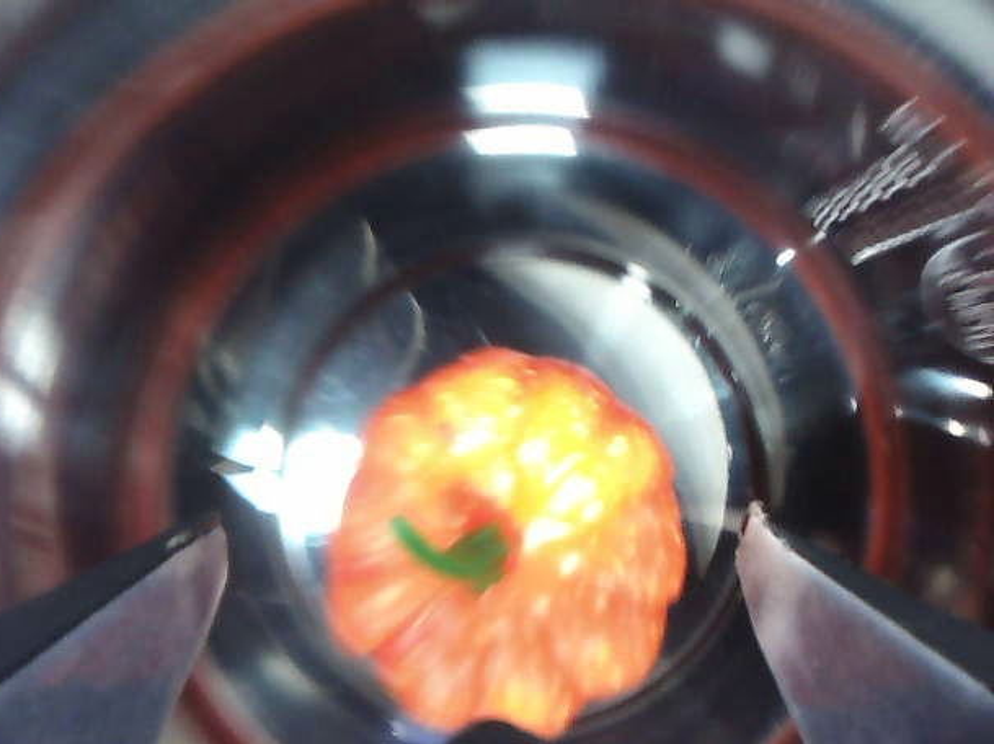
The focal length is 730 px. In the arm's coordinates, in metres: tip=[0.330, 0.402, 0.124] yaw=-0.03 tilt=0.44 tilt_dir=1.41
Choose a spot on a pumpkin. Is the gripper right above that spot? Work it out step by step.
Pumpkin: pixel (513, 540)
Where the gripper would land: (482, 528)
Error right in the picture: about 0.006 m
Error up in the picture: about -0.003 m
Picture right, in the arm's axes = (cos(yaw), sin(yaw)) = (cos(-0.03), sin(-0.03)) = (1.000, -0.030)
Picture up, in the arm's axes = (-sin(yaw), cos(yaw)) = (0.030, 1.000)
Move = error right * picture right + error up * picture up = 0.006 * (1.000, -0.030) + (-0.003) * (0.030, 1.000) = (0.006, -0.003) m
Target = tip + move = (0.330, 0.402) + (0.006, -0.003) = (0.336, 0.399) m
Length of the move = sqrt(0.006^2 + (-0.003)^2) = 0.007 m
Lined up (within 0.02 m)? 0.007 < 0.02, so yes
